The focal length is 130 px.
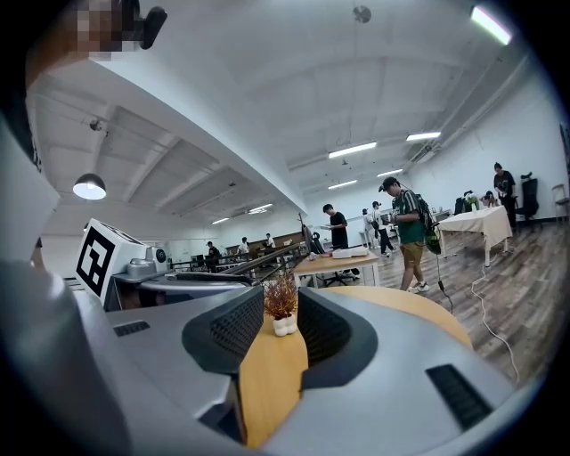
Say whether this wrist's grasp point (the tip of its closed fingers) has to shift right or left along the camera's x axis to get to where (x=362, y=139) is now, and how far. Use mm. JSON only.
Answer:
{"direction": "right", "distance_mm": 2410}

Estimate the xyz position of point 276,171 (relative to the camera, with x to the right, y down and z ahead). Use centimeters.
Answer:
(-16.6, -116.2, 285.8)

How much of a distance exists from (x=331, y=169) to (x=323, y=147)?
152.2 cm

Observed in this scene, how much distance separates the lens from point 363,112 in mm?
2395

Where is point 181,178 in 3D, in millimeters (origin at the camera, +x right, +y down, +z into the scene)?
(-3407, -1505, 3701)

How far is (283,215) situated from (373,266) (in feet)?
16.291

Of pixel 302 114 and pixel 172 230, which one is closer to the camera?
pixel 302 114

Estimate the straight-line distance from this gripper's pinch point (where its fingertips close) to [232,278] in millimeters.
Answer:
87

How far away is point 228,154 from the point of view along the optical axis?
4.444 feet

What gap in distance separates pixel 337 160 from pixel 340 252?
4.035 metres

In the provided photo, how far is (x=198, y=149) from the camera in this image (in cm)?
275.7

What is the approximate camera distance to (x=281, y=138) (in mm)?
3106

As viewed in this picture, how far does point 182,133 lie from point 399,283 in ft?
11.625

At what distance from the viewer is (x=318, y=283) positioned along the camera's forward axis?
114.86 inches

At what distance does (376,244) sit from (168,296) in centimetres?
602.0

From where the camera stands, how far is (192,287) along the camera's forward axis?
0.097 m

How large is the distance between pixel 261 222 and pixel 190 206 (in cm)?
350.2

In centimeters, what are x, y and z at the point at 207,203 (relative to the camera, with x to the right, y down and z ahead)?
(-336.3, -90.3, 545.5)

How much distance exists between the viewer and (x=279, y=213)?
19.948 ft

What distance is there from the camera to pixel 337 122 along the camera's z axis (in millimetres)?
2723

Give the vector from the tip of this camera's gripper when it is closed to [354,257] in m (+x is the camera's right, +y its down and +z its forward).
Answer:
(0.865, 0.364, 1.408)

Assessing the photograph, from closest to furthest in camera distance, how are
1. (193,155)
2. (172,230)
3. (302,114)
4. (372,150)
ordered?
(302,114) → (193,155) → (372,150) → (172,230)

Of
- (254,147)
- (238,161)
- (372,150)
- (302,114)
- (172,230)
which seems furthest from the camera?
(172,230)

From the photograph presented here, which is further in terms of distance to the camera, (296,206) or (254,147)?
(296,206)

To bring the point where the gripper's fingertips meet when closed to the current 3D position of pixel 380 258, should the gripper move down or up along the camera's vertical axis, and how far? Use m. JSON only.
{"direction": "down", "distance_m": 0.978}

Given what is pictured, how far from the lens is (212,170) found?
3.738m

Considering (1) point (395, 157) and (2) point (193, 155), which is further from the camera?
(1) point (395, 157)
